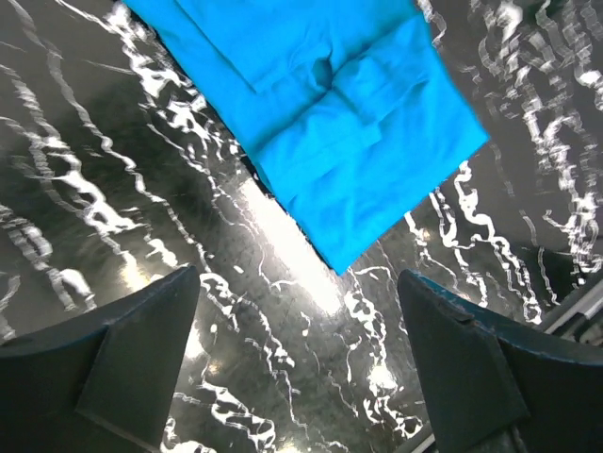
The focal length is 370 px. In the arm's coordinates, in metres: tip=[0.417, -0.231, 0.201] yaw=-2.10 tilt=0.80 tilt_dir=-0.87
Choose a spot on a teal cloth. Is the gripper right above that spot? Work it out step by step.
Teal cloth: pixel (334, 92)
Going straight down, the gripper lands at: (231, 226)
Offset right in the picture ≈ 0.085 m
Offset up in the picture ≈ 0.118 m
Picture right, in the arm's axes = (cos(yaw), sin(yaw)) = (cos(-2.10), sin(-2.10)) = (-0.505, -0.863)
Picture up, in the arm's axes = (-sin(yaw), cos(yaw)) = (0.863, -0.505)
Move = offset right × picture right + offset up × picture up = 0.085 × (-0.505, -0.863) + 0.118 × (0.863, -0.505) = (0.059, -0.133) m
Target = tip + move = (0.417, -0.231) + (0.059, -0.133) = (0.476, -0.364) m
Distance to move = √(0.059² + (-0.133)²) = 0.145 m
Lined up (within 0.02 m)? 0.145 ≥ 0.02, so no
